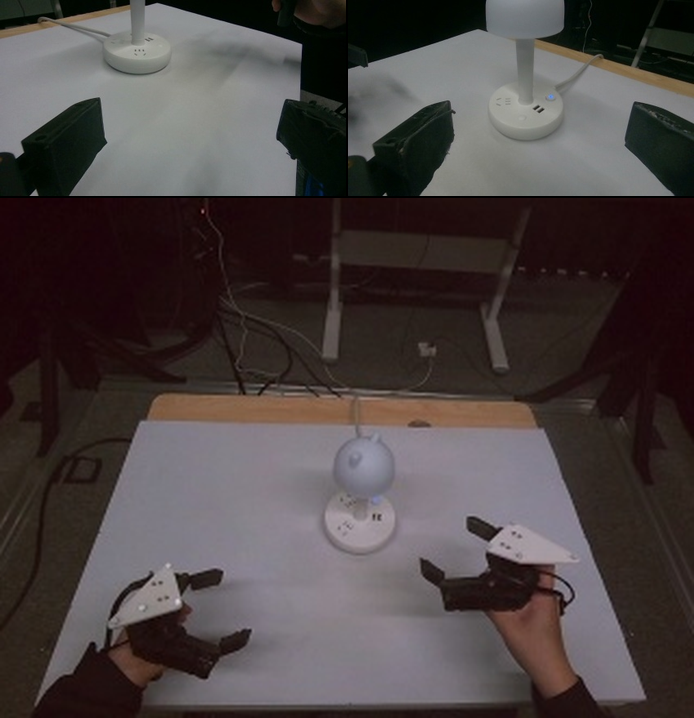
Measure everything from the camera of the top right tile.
Of the blue button at (549, 97) and the round shade at (523, 19), the camera is closer to the round shade.
The depth of the surface at (443, 175) is 213 millimetres.
Depth comparison of the surface at (540, 105) and the surface at (580, 46): the farther is the surface at (580, 46).
The surface at (592, 77) lies at a distance from the round shade at (523, 19) of about 262 millimetres.
The camera is separated from the surface at (624, 185) by 200 millimetres.
Seen from the camera, the surface at (592, 77) lies at a depth of 378 millimetres.
